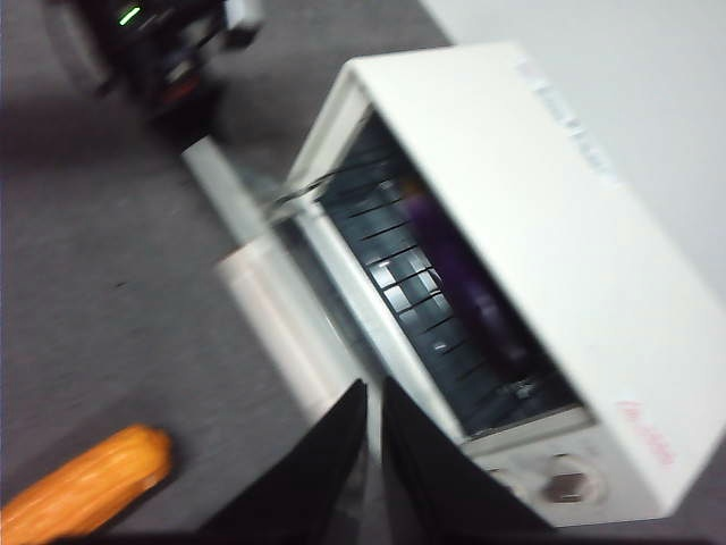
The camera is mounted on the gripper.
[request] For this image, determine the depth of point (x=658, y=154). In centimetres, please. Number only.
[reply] 66.5
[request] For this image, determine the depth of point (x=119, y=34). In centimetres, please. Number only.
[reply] 33.9
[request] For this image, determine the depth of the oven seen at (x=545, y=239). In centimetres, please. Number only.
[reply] 36.7
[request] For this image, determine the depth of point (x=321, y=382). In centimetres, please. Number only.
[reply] 45.9
